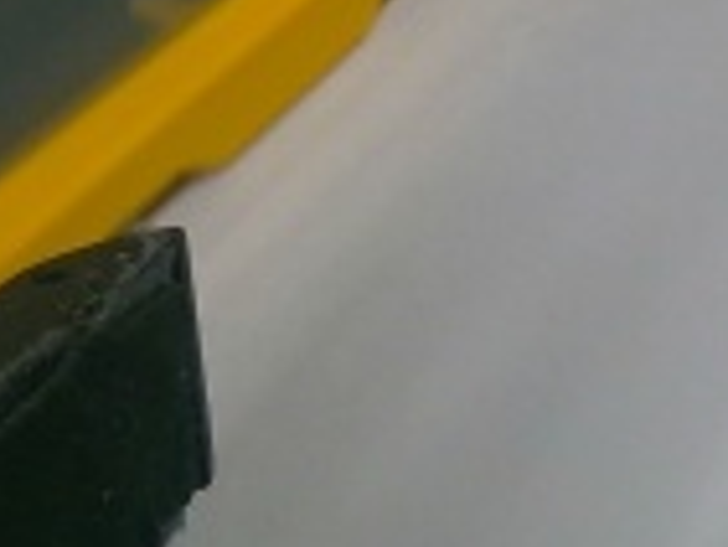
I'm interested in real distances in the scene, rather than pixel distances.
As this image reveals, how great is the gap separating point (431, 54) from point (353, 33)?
18mm

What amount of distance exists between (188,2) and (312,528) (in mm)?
108

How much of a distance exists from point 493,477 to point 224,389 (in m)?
0.05

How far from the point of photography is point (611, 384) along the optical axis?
20.9cm

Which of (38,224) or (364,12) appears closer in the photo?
(38,224)

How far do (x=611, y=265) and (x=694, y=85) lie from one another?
5.4 centimetres

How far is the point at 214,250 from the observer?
24.3cm

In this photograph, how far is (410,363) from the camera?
0.720 ft

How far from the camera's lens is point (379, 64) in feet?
0.87

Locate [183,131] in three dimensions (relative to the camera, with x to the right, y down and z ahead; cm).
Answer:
(-3.4, -2.9, 23.8)

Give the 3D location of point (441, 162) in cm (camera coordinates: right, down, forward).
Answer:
(1.7, -2.4, 24.6)

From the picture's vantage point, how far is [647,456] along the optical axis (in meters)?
0.20

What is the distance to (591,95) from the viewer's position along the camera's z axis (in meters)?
0.25

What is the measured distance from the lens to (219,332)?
0.760ft

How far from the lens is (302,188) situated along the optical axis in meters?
0.25

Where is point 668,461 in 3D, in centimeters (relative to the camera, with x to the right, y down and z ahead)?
(5.5, 3.4, 19.9)

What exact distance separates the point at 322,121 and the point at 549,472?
9.9cm

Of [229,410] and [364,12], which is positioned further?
[364,12]

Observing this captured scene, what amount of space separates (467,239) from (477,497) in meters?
0.06

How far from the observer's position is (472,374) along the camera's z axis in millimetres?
216
